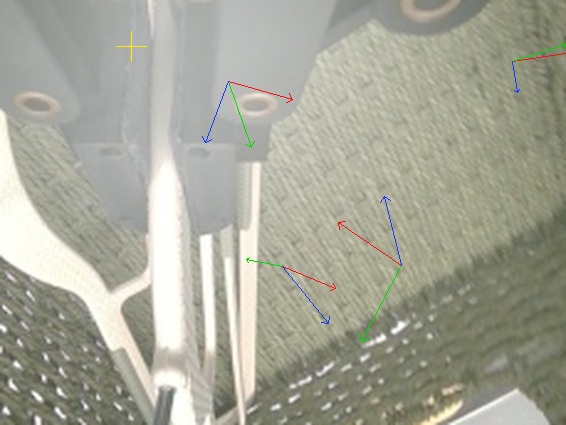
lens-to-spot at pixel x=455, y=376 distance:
11.0 inches.
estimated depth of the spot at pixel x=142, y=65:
3.3 inches.
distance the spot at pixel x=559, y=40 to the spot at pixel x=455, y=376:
6.5 inches.
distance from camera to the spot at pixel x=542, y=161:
11.7 inches.
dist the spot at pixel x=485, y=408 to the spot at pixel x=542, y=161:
49.0 inches.
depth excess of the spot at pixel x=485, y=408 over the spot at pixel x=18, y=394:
46.7 inches.
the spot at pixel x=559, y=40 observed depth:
9.4 inches.
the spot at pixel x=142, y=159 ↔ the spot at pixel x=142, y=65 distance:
0.6 inches.
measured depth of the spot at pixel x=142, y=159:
3.2 inches.
